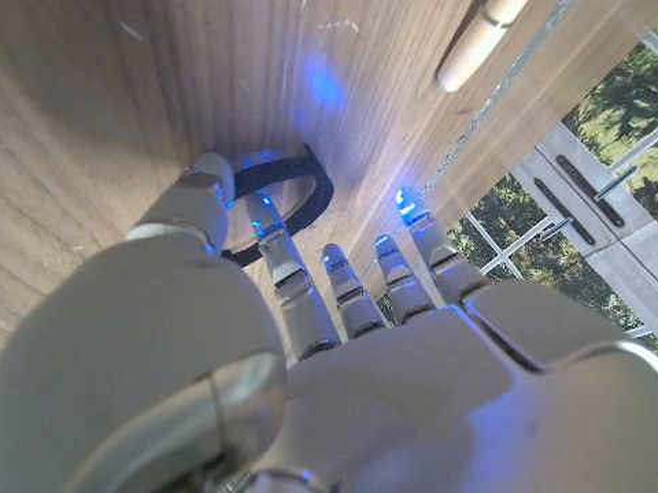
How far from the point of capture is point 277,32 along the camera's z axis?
0.107m

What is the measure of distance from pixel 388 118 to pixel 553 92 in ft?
0.792

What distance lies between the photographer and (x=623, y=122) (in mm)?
349

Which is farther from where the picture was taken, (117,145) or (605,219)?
(605,219)

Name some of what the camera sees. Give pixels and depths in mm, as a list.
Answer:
- black velcro strap [291,206]: 190 mm

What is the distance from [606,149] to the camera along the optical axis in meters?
0.371

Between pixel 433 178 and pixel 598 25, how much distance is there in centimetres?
17.0

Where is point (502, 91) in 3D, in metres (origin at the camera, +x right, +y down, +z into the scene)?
(0.138, -0.113, 0.231)

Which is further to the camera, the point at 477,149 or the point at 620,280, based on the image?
the point at 620,280

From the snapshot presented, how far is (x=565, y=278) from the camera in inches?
18.20

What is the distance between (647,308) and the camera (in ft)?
1.249

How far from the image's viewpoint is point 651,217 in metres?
0.349

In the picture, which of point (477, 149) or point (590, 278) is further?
point (590, 278)

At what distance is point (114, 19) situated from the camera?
0.085m

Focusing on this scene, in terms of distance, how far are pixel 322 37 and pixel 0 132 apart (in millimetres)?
98

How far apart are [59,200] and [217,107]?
61 mm

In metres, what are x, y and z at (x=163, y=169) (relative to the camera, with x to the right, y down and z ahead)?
(-0.064, -0.028, 0.129)

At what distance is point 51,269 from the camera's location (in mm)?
143
